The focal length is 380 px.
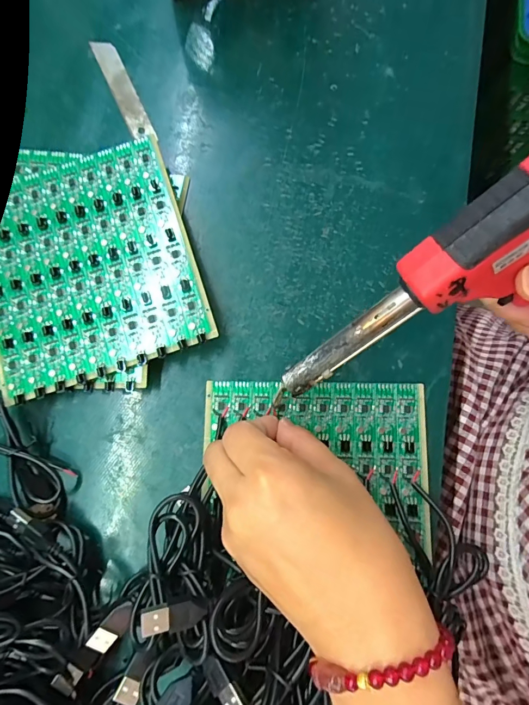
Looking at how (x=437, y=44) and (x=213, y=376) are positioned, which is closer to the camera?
(x=213, y=376)

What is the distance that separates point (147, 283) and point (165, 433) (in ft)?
0.33

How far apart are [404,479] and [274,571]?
0.11 metres

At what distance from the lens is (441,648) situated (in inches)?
6.05

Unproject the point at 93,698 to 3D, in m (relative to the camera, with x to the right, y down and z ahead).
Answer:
(-0.099, 0.200, 0.221)

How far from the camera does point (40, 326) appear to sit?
250 mm

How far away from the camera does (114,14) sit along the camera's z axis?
12.16 inches

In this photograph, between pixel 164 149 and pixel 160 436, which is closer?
pixel 160 436

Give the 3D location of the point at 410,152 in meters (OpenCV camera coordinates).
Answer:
(0.108, -0.147, 0.281)

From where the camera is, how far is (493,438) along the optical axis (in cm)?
31.9

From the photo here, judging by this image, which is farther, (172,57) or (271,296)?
(172,57)

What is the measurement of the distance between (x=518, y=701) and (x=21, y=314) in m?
0.47

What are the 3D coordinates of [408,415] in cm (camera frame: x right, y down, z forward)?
(9.3, 4.1, 24.7)

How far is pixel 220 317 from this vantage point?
26.7cm

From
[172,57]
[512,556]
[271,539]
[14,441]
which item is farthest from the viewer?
[172,57]

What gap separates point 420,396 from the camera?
24.8 centimetres

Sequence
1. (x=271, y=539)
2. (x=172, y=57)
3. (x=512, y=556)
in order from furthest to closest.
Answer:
(x=172, y=57), (x=512, y=556), (x=271, y=539)

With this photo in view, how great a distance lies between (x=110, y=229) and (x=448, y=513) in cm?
33.7

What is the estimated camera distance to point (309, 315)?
26.4cm

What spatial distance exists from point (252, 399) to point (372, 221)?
153 mm

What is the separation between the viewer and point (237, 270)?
27.2 cm

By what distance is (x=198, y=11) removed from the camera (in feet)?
1.02

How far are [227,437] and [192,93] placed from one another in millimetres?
265
